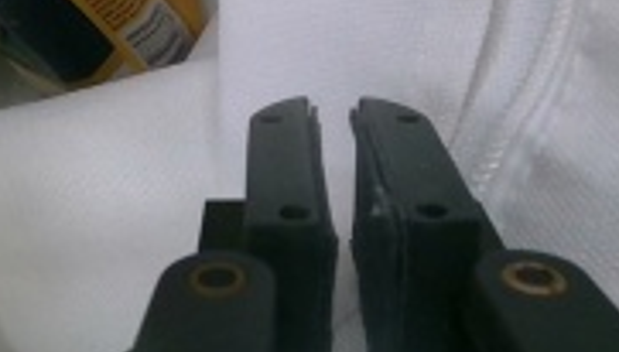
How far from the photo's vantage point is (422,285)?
7.9cm

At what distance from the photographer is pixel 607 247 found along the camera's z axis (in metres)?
0.116

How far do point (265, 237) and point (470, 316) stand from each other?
0.072 feet

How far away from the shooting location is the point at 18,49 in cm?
19.1

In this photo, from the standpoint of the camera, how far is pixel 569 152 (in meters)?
0.115

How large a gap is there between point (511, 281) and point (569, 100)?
1.95 inches

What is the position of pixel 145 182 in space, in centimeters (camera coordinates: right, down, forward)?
(-3.1, 0.1, 14.0)

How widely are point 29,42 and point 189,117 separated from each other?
62mm

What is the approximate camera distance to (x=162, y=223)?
133 mm

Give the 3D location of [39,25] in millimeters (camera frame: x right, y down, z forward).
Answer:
(-66, -37, 174)

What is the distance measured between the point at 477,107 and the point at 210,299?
0.064m

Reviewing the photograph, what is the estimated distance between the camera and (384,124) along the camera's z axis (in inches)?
3.83

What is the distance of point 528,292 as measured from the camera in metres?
0.073

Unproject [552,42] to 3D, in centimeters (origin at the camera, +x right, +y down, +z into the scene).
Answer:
(3.7, -2.0, 11.4)

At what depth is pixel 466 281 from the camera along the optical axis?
0.078m

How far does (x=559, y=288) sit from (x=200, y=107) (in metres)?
0.093

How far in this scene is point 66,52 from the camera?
0.615 ft

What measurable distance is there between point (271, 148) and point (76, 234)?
59mm
